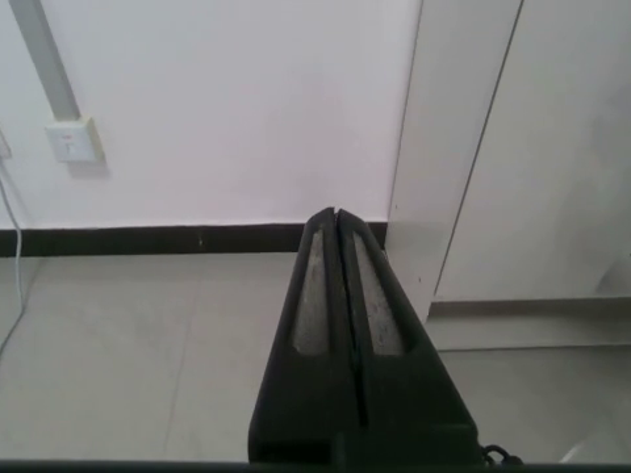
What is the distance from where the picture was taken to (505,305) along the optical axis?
0.708 meters

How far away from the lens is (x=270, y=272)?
752 millimetres

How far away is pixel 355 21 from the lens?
571 millimetres

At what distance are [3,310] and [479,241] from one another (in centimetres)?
72.8

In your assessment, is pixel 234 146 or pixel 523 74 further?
pixel 234 146

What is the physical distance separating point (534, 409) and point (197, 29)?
695 mm

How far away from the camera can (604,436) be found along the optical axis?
58.1 cm

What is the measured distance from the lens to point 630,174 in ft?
1.524

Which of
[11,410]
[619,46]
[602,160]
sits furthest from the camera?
[11,410]

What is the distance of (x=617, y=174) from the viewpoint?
18.26 inches

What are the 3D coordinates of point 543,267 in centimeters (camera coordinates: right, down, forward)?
(29.0, 3.9, 55.4)

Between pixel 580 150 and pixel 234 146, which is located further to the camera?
pixel 234 146

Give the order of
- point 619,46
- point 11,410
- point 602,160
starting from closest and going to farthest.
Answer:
point 619,46 → point 602,160 → point 11,410

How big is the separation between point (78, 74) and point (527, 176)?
587 millimetres

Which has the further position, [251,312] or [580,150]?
[251,312]

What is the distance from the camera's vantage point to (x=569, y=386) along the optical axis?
2.084ft

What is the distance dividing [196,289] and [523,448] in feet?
1.755

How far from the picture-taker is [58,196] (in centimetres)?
68.8

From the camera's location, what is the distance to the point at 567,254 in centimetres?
54.0

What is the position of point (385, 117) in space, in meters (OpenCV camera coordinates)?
(0.105, -0.180, 0.655)

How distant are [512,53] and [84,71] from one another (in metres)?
0.533

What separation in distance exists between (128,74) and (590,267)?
0.670m

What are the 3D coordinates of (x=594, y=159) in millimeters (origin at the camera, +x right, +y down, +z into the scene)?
(287, -79, 450)
